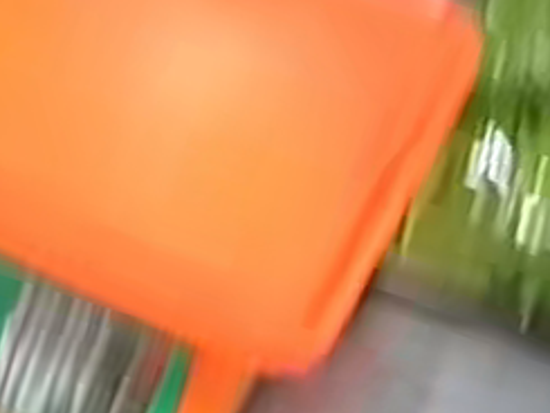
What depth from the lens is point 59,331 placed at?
718 millimetres

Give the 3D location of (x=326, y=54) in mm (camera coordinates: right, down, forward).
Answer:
(24, -72, 735)

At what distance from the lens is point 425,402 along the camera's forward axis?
790 mm

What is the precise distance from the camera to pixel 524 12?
803mm

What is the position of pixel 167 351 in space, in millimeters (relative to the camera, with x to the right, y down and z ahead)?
(-49, 66, 703)

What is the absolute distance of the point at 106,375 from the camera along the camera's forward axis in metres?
0.71

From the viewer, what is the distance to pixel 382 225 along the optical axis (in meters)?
0.70

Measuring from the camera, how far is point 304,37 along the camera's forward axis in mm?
740

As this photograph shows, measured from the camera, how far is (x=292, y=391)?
787mm

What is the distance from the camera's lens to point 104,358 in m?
0.71

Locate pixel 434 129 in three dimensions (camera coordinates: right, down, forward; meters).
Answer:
(0.075, -0.037, 0.734)

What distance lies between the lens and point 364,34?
729 millimetres
